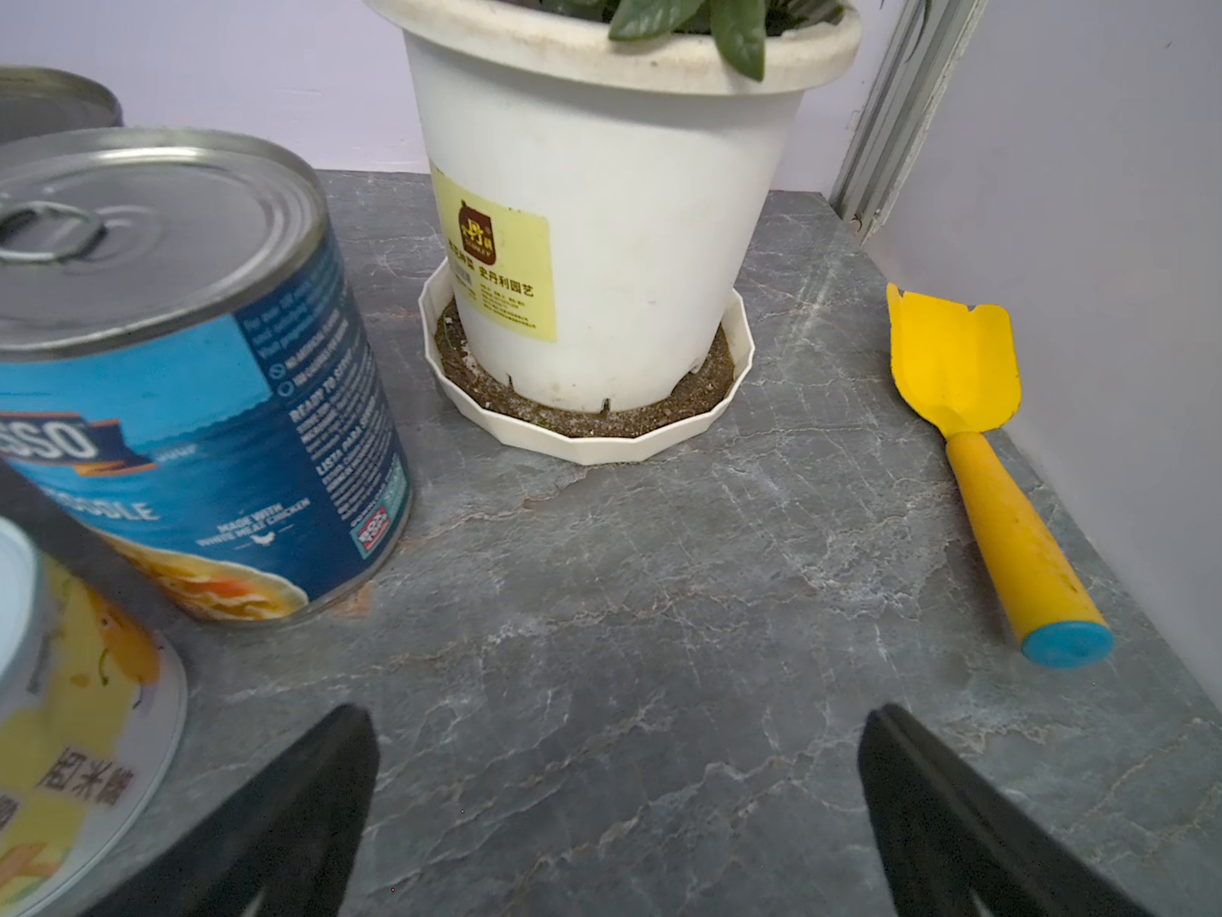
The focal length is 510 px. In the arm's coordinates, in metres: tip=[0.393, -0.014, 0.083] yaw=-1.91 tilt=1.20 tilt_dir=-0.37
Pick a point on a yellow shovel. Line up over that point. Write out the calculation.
Yellow shovel: at (988, 477)
Spot straight below the gripper: (591, 810)
Offset right in the image ≈ 0.163 m
Offset up in the image ≈ 0.112 m
Image right, in the arm's axes = (cos(yaw), sin(yaw)) = (cos(-1.91), sin(-1.91)) = (-0.333, -0.943)
Image up, in the arm's axes = (-sin(yaw), cos(yaw)) = (0.943, -0.333)
Move = offset right × image right + offset up × image up = 0.163 × (-0.333, -0.943) + 0.112 × (0.943, -0.333) = (0.051, -0.191) m
New position = tip + move = (0.393, -0.014) + (0.051, -0.191) = (0.444, -0.205) m
Length of the move = √(0.051² + (-0.191)²) = 0.198 m
Lined up before the move (within 0.02 m)? 0.198 ≥ 0.02, so no
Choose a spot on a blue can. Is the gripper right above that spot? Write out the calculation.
Blue can: at (192, 413)
Spot straight below the gripper: (591, 810)
Offset right in the image ≈ -0.093 m
Offset up in the image ≈ 0.050 m
Image right, in the arm's axes = (cos(yaw), sin(yaw)) = (cos(-1.91), sin(-1.91)) = (-0.333, -0.943)
Image up, in the arm's axes = (-sin(yaw), cos(yaw)) = (0.943, -0.333)
Move = offset right × image right + offset up × image up = -0.093 × (-0.333, -0.943) + 0.050 × (0.943, -0.333) = (0.078, 0.071) m
New position = tip + move = (0.393, -0.014) + (0.078, 0.071) = (0.471, 0.057) m
Length of the move = √(0.078² + 0.071²) = 0.105 m
Lined up (within 0.02 m)? 0.105 ≥ 0.02, so no
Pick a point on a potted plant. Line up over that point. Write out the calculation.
Potted plant: at (592, 238)
Spot straight below the gripper: (591, 810)
Offset right in the image ≈ -0.011 m
Offset up in the image ≈ 0.134 m
Image right, in the arm's axes = (cos(yaw), sin(yaw)) = (cos(-1.91), sin(-1.91)) = (-0.333, -0.943)
Image up, in the arm's axes = (-sin(yaw), cos(yaw)) = (0.943, -0.333)
Move = offset right × image right + offset up × image up = -0.011 × (-0.333, -0.943) + 0.134 × (0.943, -0.333) = (0.130, -0.034) m
New position = tip + move = (0.393, -0.014) + (0.130, -0.034) = (0.523, -0.048) m
Length of the move = √(0.130² + (-0.034)²) = 0.134 m
Lined up before the move (within 0.02 m)? 0.134 ≥ 0.02, so no
